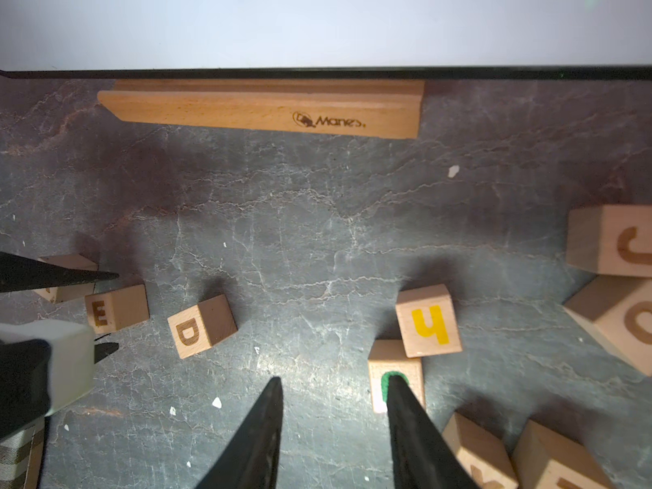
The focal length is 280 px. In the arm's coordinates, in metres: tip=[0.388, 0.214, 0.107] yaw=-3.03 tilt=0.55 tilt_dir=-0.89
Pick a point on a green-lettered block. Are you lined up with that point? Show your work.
Green-lettered block: at (390, 357)
Where the gripper would land: (378, 320)
Error right in the image: about 0.012 m
Error up in the image: about -0.012 m
Image right, in the arm's axes = (cos(yaw), sin(yaw)) = (cos(-3.03), sin(-3.03)) = (-0.994, -0.111)
Image up, in the arm's axes = (-sin(yaw), cos(yaw)) = (0.111, -0.994)
Move = error right * image right + error up * image up = 0.012 * (-0.994, -0.111) + (-0.012) * (0.111, -0.994) = (-0.013, 0.011) m
Target = tip + move = (0.388, 0.214) + (-0.013, 0.011) = (0.375, 0.225) m
Length of the move = sqrt((-0.013)^2 + 0.011^2) = 0.017 m
Lined up (within 0.02 m)? 0.017 < 0.02, so yes
